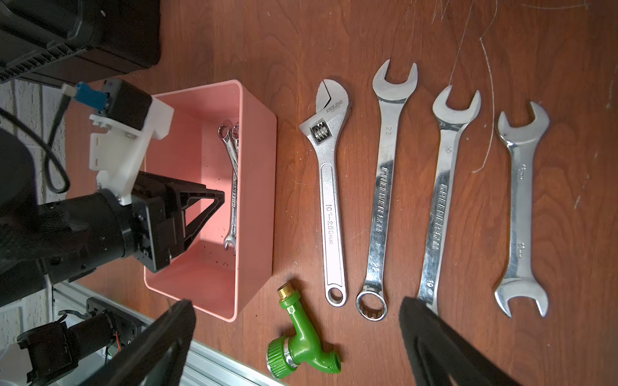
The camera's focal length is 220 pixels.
Operator: Give me the depth of pixel (131, 204). (in cm)
Robot: Pixel (131, 204) sits about 19.8 centimeters away.
Operator: How far off is pixel (131, 204) from pixel (462, 102)? (in cm)
Robot: Roughly 31.8 centimeters.
Operator: Could you work out the distance between pixel (518, 105) and pixel (349, 275)? (in cm)
Robot: Estimated: 21.8 centimeters.
Operator: How far from the camera would you say pixel (349, 275) is? (in cm)
Robot: 25.2 centimeters from the camera.
Operator: Work out how far pixel (81, 249) is from pixel (224, 211). (in cm)
Robot: Roughly 16.6 centimeters.
Operator: Find the distance between pixel (518, 105) and the camera. (in cm)
Robot: I'd say 18.6 centimeters.
Operator: How far does the camera sit from pixel (81, 249)? (in cm)
Robot: 17.0 centimeters from the camera.
